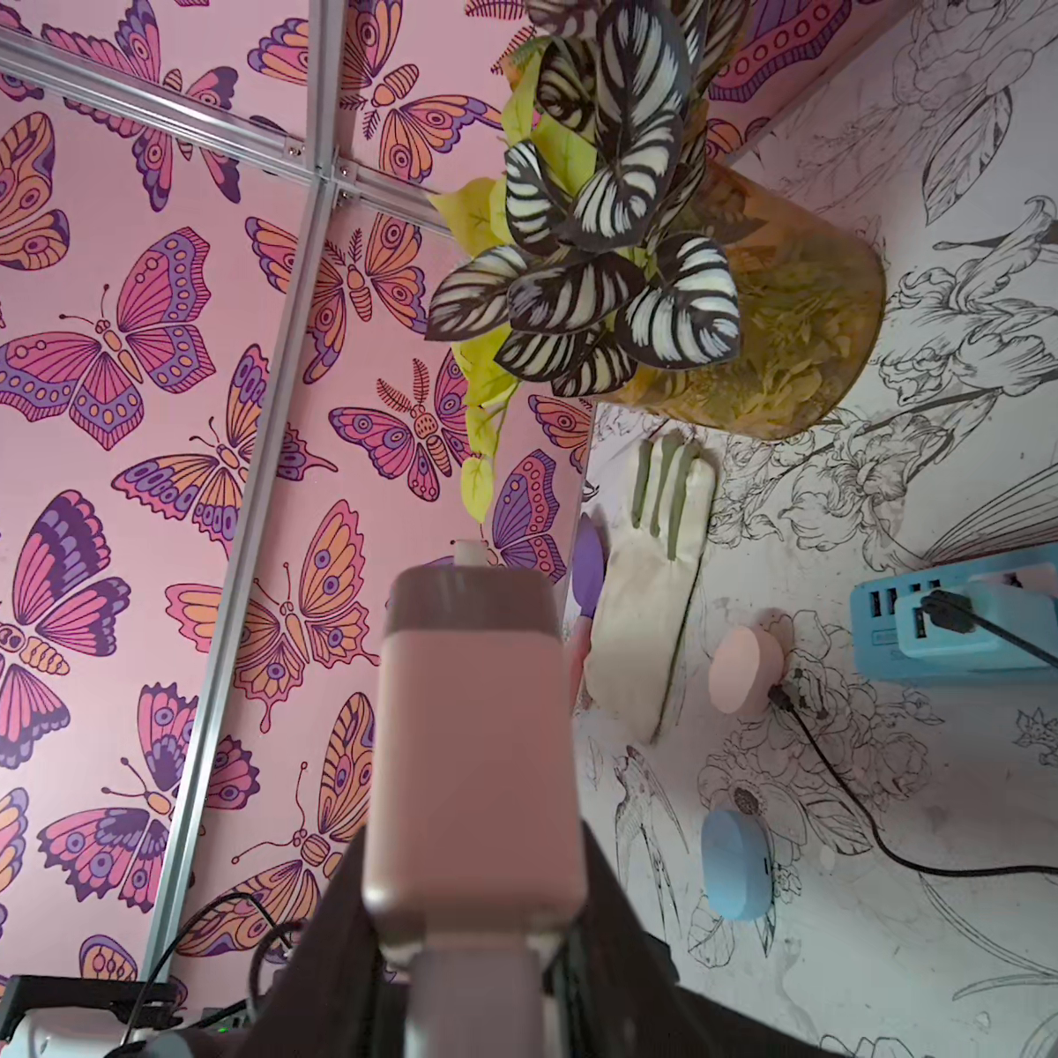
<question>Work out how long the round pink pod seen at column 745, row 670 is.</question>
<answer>5.9 centimeters</answer>
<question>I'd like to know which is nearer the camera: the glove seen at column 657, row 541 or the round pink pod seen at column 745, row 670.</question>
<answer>The round pink pod</answer>
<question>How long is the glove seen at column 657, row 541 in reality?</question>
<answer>24.6 centimeters</answer>
